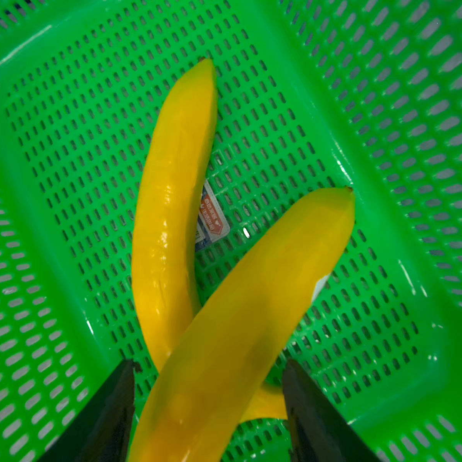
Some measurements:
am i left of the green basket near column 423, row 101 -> yes
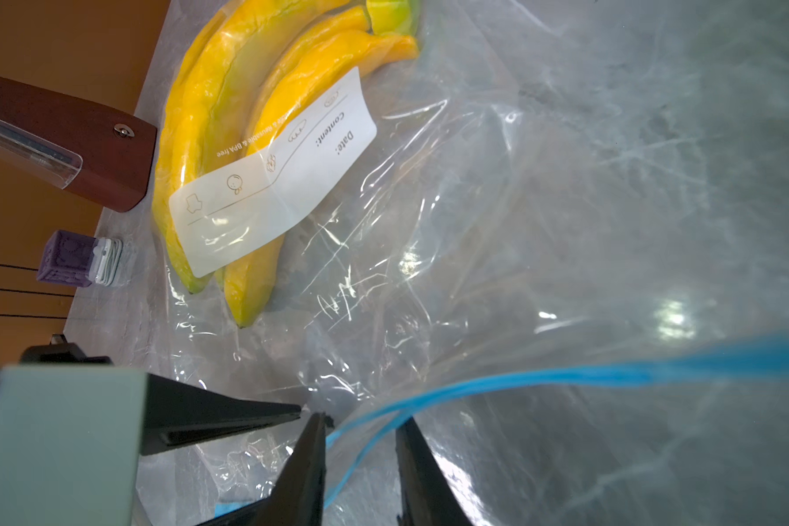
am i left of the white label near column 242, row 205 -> no
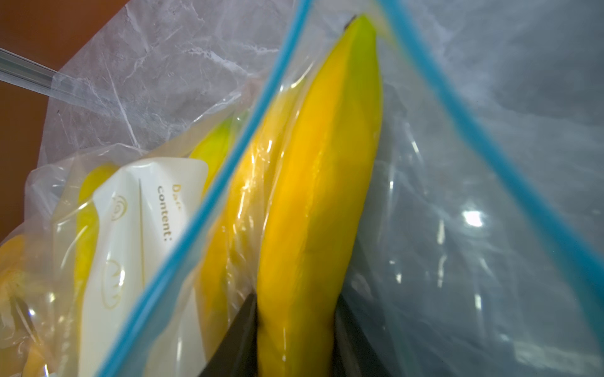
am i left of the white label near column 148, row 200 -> no
